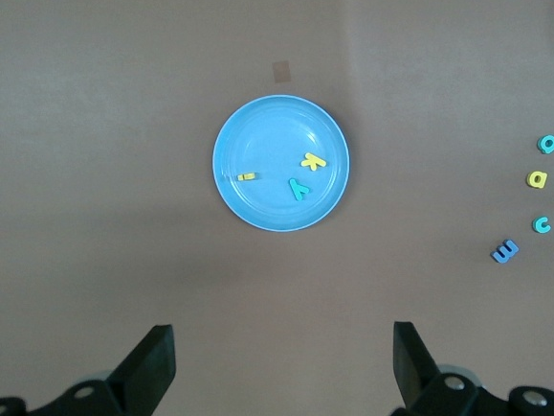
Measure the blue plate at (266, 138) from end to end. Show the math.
Actual size ≈ 19.8 cm
Edge pixels: (232, 114), (329, 211)
Size in the image = √((329 − 232)² + (211 − 114)²) = 137 px
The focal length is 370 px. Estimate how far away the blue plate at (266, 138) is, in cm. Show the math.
Distance from the camera = focal length × actual size / size in the image = 370 × 19.8 / 137 = 53.5 cm
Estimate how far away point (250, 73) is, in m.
0.54
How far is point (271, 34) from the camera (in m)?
0.53
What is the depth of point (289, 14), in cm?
53.0
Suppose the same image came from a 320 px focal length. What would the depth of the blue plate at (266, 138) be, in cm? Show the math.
Distance from the camera = focal length × actual size / size in the image = 320 × 19.8 / 137 = 46.2 cm
